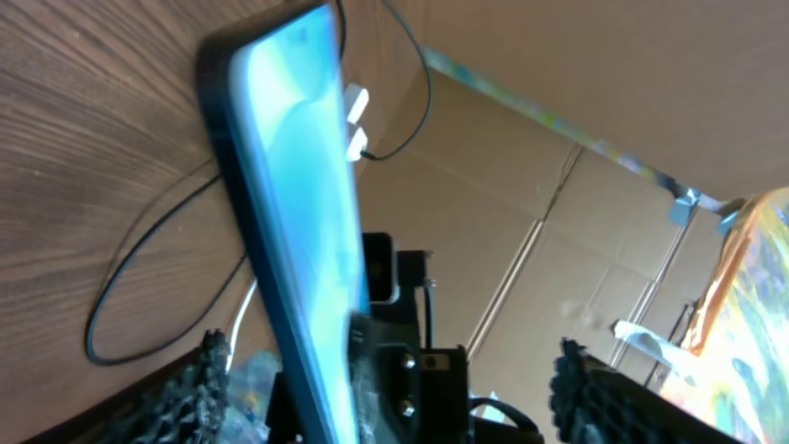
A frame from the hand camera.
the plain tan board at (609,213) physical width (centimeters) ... 28.9
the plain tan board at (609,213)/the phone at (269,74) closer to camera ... phone
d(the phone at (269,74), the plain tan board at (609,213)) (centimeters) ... 104.7
